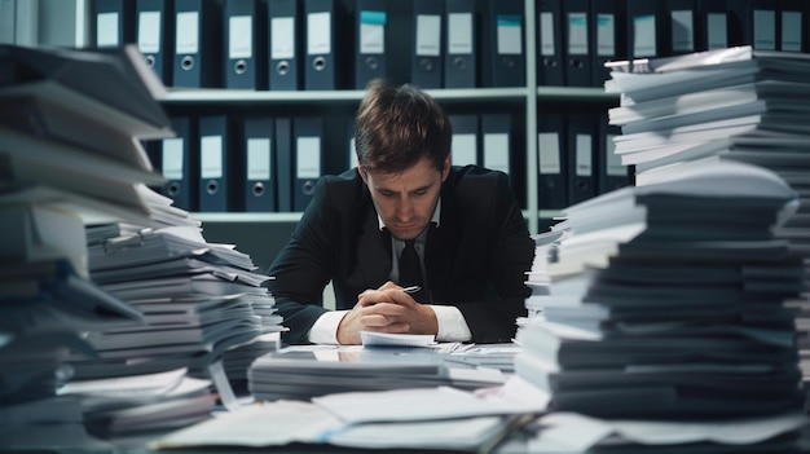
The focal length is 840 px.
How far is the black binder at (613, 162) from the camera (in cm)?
288.5
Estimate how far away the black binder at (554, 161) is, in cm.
290.6
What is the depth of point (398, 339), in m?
1.396
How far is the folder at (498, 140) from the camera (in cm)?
289.3
